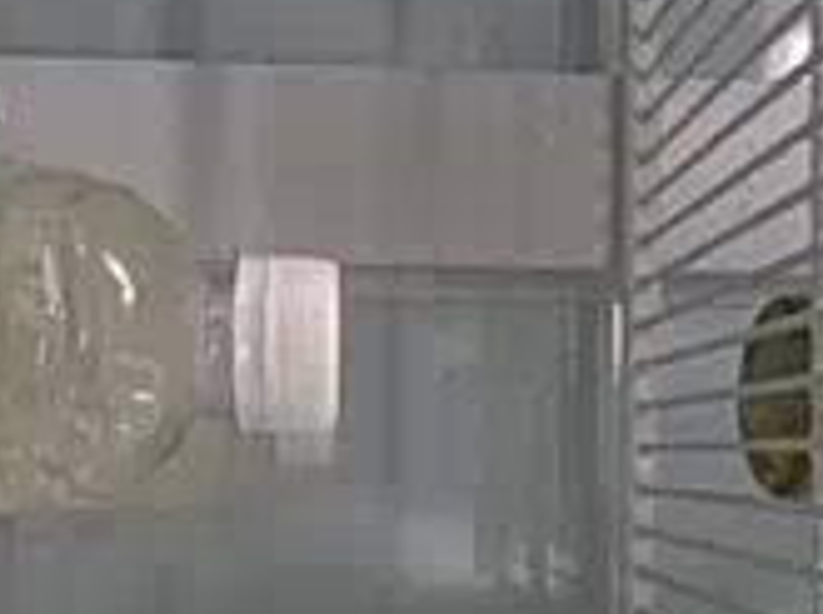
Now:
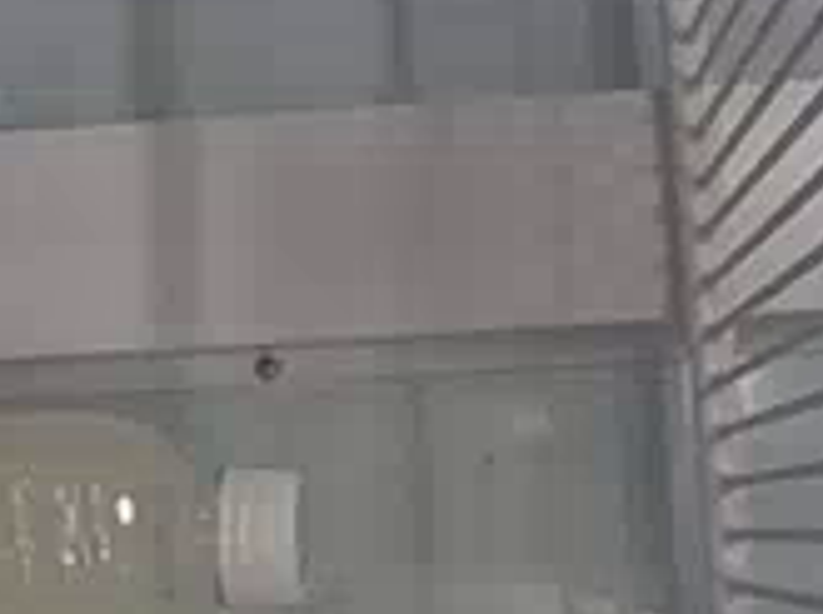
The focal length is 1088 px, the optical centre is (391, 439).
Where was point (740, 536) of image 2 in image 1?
[651, 449]
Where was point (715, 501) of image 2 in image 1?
[634, 420]
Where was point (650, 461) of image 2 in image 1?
[582, 387]
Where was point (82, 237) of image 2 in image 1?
[119, 157]
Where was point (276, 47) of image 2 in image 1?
[294, 4]
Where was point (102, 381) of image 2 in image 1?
hidden
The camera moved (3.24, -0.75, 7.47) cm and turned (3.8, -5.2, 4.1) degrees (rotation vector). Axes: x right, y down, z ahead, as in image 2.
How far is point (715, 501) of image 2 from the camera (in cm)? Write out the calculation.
Same point in image 1: (634, 420)
Lens distortion: small
Without the rotation = (634, 420) rotated by (-3.8, 5.2, -4.1) degrees = (741, 471)
Shift in y = 471 - 501 = -30 px
Pixels from centre = 471 - 439 = 32 px
Depth = (focal length * move down - pixels from centre * move ahead) / shift = (1088 * (-0.75) - 32 * 7.47) / (-30) = (-816 - 239.04) / (-30) = -1055.04 / (-30) = 35.2 cm
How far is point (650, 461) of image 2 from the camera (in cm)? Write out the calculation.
Same point in image 1: (582, 387)
Lens distortion: small
Without the rotation = (582, 387) rotated by (-3.8, 5.2, -4.1) degrees = (684, 442)
Shift in x = 684 - 650 = 34 px
Pixels from centre = 684 - 391 = 293 px
Depth = (focal length * move right - pixels from centre * move ahead) / shift = (1088 * 3.24 - 293 * 7.47) / 34 = (3525.12 - 2188.71) / 34 = 1336.41 / 34 = 39.3 cm
